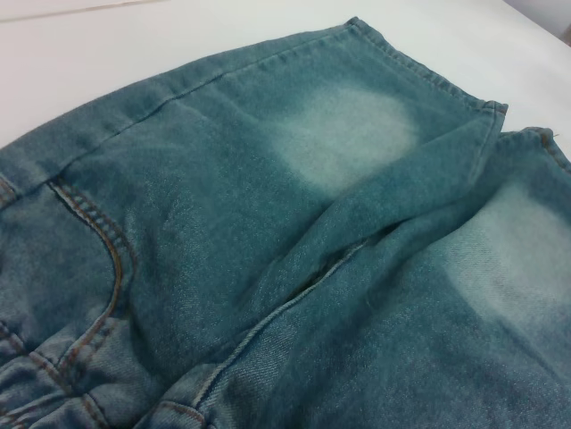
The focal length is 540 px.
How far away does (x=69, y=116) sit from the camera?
0.310 meters

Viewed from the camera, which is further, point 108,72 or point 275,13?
point 275,13

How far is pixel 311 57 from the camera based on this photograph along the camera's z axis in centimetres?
46.4

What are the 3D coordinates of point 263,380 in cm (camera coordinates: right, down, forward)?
(-0.7, 7.0, 23.3)

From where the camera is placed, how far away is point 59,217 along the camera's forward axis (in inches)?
10.56

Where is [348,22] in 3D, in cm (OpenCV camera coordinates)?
(6.7, -19.0, 53.4)

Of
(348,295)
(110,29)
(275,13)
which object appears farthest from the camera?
(275,13)

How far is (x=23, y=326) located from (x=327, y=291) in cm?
14.0

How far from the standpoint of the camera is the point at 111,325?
237mm

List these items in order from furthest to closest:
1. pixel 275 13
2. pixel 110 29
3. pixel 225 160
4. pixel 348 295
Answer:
pixel 275 13 → pixel 110 29 → pixel 225 160 → pixel 348 295

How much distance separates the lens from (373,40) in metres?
0.528

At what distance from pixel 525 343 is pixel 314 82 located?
0.247 m

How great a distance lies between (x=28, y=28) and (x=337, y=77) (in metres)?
0.236

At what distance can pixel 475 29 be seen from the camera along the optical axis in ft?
2.174

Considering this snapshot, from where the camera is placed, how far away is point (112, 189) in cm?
28.8

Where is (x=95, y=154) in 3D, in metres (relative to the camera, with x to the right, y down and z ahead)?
(-0.101, -0.035, 0.300)

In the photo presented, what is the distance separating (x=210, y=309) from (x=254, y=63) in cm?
23.3

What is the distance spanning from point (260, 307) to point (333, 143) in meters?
0.170

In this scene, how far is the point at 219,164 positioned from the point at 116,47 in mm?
130

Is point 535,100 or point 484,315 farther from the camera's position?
point 535,100

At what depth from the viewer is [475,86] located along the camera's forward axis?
552mm

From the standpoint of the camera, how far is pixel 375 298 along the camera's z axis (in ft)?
0.964

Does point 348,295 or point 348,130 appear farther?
point 348,130
